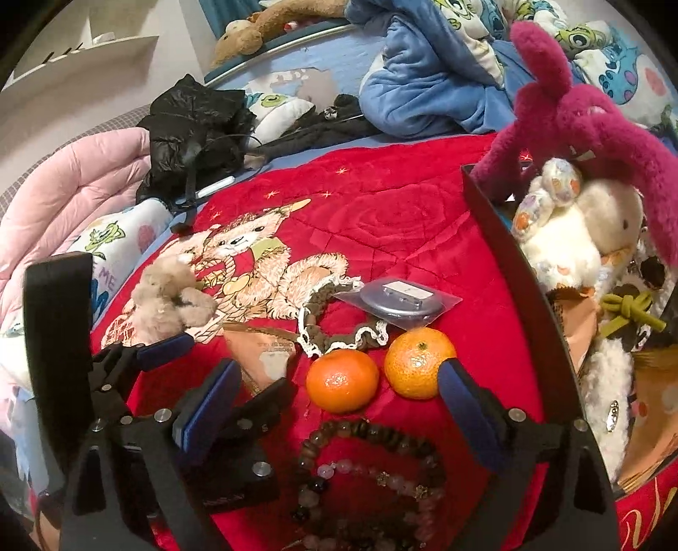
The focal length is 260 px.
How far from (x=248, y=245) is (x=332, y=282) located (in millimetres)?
168

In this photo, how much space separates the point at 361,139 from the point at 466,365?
76.0 cm

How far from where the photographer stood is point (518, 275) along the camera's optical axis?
0.14m

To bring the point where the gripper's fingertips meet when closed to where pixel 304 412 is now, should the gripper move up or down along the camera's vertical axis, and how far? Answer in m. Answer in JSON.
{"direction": "down", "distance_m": 0.036}

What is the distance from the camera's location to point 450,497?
3.20 inches

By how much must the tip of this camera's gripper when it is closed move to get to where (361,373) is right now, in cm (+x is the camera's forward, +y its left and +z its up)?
(-0.3, -1.1, -0.7)

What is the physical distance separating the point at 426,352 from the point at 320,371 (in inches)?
2.20

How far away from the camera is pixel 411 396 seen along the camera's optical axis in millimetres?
121

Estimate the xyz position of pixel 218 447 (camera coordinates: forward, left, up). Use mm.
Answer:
(88, 51, -69)

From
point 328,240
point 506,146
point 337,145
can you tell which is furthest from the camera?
point 337,145

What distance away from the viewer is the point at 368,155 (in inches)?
17.90

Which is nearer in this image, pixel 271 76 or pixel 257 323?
pixel 257 323

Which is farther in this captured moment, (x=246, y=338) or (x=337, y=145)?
(x=337, y=145)

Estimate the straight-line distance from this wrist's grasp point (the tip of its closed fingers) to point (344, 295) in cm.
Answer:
5.4

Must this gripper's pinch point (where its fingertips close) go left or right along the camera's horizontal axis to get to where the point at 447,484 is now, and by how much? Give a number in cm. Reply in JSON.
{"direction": "right", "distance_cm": 4.9}

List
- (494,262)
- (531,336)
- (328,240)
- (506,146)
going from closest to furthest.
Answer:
(531,336) → (506,146) → (494,262) → (328,240)

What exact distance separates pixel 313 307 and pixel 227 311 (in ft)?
0.30

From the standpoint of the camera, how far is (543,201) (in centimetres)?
11.2

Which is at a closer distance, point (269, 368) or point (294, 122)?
point (269, 368)

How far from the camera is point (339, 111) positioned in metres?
0.78

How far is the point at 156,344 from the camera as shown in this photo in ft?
0.53

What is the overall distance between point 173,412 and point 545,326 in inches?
6.56

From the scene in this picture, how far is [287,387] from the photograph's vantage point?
140 mm

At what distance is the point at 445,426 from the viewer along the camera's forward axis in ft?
0.36

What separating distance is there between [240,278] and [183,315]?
76 millimetres

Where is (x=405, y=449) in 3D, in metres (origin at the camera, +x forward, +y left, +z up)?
(0.104, -0.032, -0.077)

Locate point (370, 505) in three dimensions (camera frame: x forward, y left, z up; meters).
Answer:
(0.089, -0.015, -0.101)
